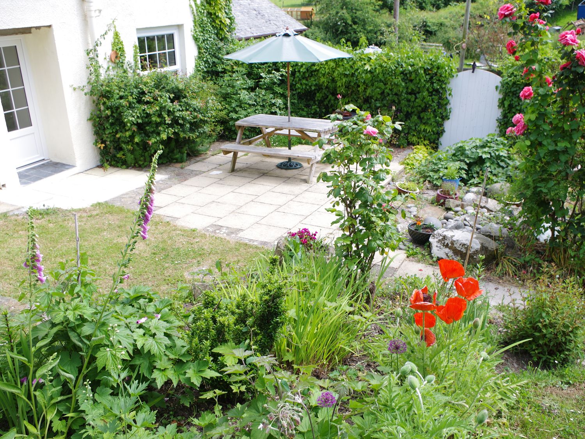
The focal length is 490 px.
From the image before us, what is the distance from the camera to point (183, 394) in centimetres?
250

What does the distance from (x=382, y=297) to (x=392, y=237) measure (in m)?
0.58

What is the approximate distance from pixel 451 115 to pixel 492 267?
201 inches

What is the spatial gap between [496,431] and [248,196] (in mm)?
4852

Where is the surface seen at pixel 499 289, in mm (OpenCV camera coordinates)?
(1784, 603, 4211)

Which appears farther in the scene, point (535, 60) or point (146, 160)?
point (146, 160)

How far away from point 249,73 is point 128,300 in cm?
823

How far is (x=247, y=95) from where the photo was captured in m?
9.25

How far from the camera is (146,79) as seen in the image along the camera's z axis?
7.62 m

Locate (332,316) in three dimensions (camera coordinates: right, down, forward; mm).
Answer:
(238, 570, 2875)

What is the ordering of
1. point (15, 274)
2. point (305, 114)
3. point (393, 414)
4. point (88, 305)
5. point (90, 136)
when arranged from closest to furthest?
point (393, 414), point (88, 305), point (15, 274), point (90, 136), point (305, 114)

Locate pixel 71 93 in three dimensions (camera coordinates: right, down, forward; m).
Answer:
(-3.29, -1.86, 7.24)

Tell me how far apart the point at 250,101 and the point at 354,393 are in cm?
750

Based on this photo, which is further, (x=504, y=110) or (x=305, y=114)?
(x=305, y=114)

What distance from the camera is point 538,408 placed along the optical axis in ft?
8.89

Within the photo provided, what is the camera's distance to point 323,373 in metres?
2.81

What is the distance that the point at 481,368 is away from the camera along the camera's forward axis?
241 centimetres

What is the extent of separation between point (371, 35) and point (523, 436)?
23.0 m

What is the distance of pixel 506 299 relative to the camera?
4.04 m

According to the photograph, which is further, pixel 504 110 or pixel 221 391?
pixel 504 110

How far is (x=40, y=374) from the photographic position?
6.33 feet

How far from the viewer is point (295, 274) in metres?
3.17

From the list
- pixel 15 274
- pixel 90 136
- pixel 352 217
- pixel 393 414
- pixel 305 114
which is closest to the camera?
pixel 393 414
